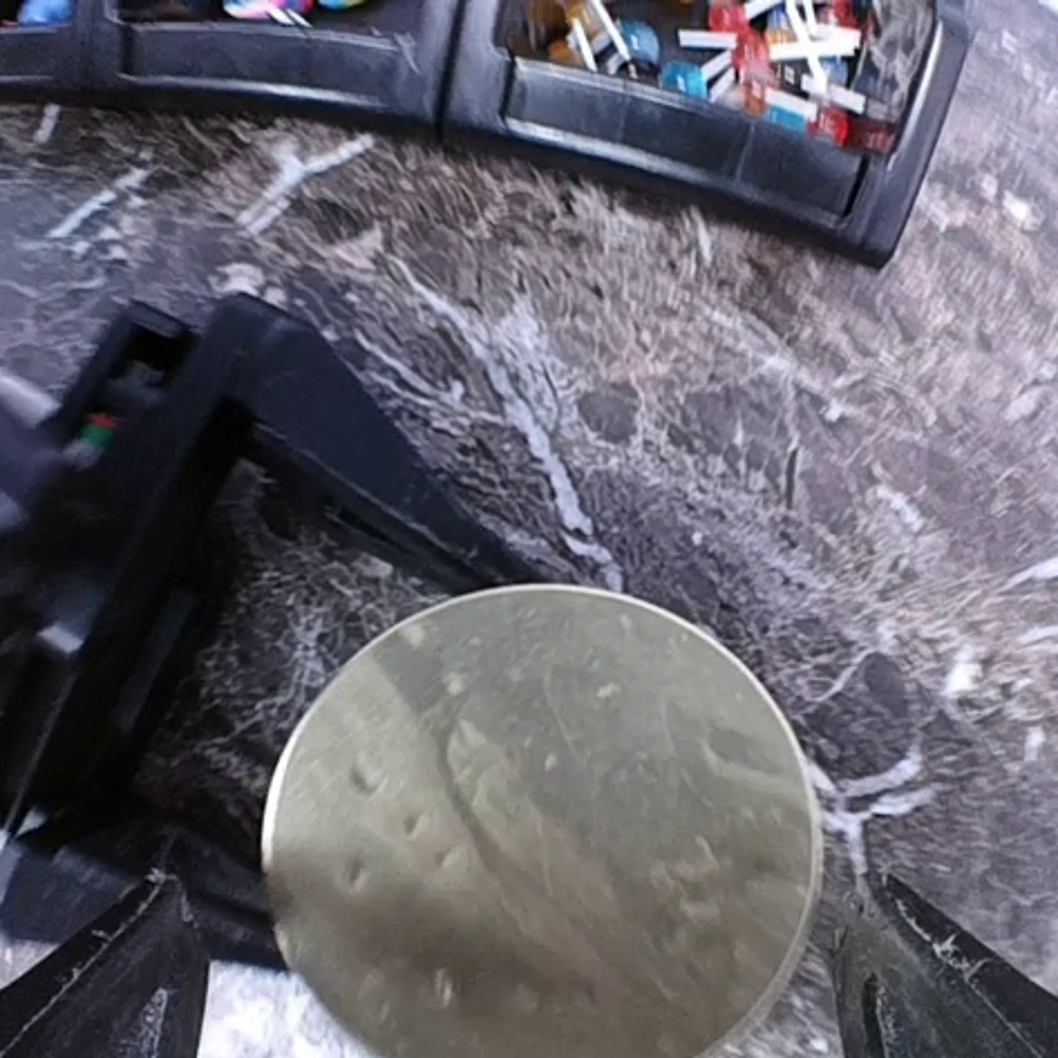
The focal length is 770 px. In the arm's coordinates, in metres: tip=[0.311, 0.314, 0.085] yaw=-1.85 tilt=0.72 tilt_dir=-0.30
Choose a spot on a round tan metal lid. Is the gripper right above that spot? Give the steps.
Round tan metal lid: pixel (544, 822)
Spot straight below the gripper: (517, 916)
Offset right in the picture ≈ 0.004 m
Offset up in the picture ≈ 0.015 m
Picture right, in the arm's axes = (cos(yaw), sin(yaw)) = (cos(-1.85), sin(-1.85)) = (-0.276, -0.961)
Picture up, in the arm's axes = (-sin(yaw), cos(yaw)) = (0.961, -0.276)
Move = offset right × picture right + offset up × picture up = 0.004 × (-0.276, -0.961) + 0.015 × (0.961, -0.276) = (0.013, -0.008) m
Target = tip + move = (0.311, 0.314) + (0.013, -0.008) = (0.324, 0.306) m
Distance to move = √(0.013² + (-0.008)²) = 0.015 m
Lined up (within 0.02 m)? 0.015 < 0.02, so yes
